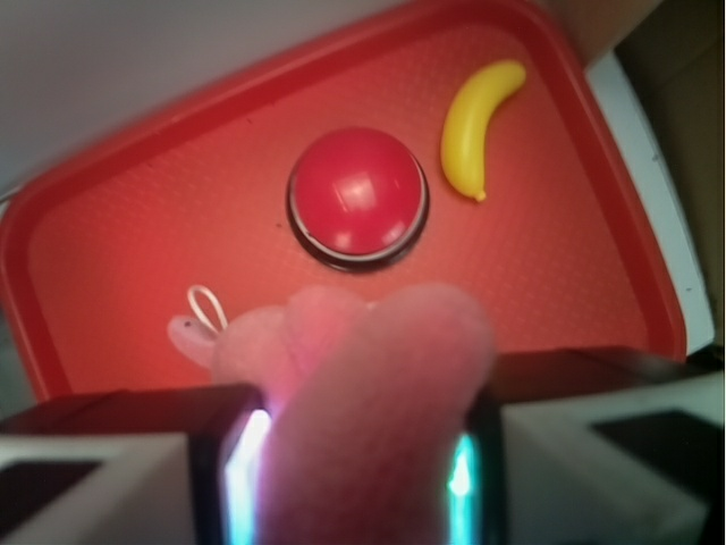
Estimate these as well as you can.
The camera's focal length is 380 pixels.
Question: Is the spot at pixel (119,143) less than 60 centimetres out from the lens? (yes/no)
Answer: Yes.

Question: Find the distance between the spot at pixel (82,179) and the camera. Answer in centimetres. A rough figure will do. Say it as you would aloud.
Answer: Twenty-four centimetres.

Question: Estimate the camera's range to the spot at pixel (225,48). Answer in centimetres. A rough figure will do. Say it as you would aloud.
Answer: Twenty-two centimetres.

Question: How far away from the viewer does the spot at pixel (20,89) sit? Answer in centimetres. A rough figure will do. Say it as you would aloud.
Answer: Twenty centimetres.

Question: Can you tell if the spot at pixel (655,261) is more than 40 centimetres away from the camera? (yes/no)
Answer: No.

